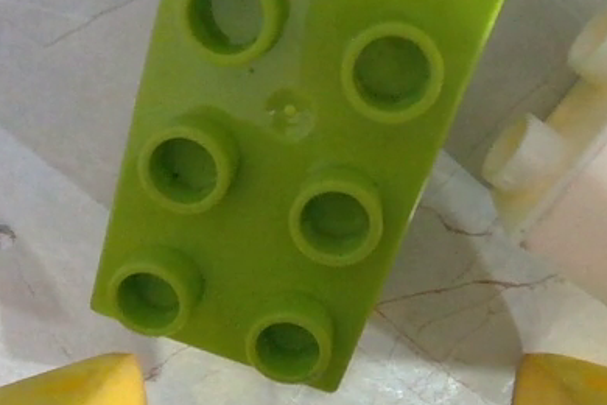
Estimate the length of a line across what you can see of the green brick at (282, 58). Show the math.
Physical size ~ 3.4 cm
Opposite edges: (157, 12), (449, 120)
Apparent size = sqrt((449 - 157)**2 + (120 - 12)**2) = 311 px
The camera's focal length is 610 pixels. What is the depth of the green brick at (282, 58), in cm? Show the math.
Distance = focal length * physical size / apparent size = 610 * 3.4 / 311 = 6.7 cm
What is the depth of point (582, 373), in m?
0.081
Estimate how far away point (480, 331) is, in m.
0.090
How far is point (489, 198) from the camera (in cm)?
8.4
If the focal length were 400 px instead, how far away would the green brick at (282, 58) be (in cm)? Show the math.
Distance = focal length * physical size / apparent size = 400 * 3.4 / 311 = 4.4 cm
